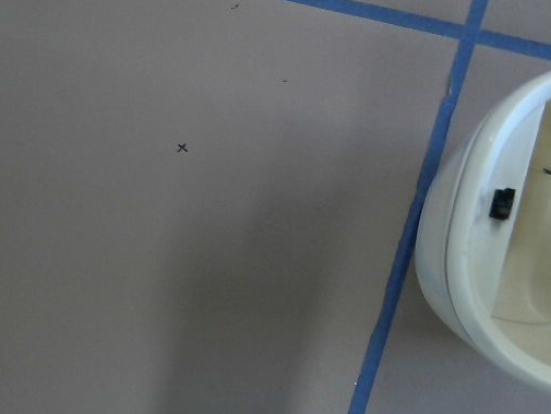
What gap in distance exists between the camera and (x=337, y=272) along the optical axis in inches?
13.25

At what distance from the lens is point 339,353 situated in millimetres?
332

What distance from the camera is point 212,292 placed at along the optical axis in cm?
34.5

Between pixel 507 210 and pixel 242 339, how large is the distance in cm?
20.1

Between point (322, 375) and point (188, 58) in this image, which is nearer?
point (322, 375)

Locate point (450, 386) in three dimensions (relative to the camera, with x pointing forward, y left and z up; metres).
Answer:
(0.322, -0.112, -0.115)

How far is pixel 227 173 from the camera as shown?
1.152 feet

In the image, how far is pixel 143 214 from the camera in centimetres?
35.6

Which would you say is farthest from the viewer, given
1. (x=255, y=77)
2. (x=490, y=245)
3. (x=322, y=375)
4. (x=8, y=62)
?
(x=8, y=62)

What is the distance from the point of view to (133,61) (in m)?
0.366

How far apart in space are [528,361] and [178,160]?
25.0 cm

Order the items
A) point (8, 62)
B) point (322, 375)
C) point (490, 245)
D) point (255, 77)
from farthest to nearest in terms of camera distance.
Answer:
point (8, 62)
point (255, 77)
point (322, 375)
point (490, 245)

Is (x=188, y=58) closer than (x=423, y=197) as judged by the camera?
No

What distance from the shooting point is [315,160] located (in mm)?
345

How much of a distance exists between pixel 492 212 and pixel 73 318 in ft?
0.943

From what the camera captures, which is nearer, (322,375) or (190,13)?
(322,375)

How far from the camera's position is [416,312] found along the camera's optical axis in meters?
0.329

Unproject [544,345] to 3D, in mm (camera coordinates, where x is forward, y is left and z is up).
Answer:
(309, -164, -85)

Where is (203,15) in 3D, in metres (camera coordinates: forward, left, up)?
(0.363, 0.051, 0.136)

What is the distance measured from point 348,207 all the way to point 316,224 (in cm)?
2.4

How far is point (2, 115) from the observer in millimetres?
376

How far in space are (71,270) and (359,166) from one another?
217mm

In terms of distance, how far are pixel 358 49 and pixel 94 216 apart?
0.219 m
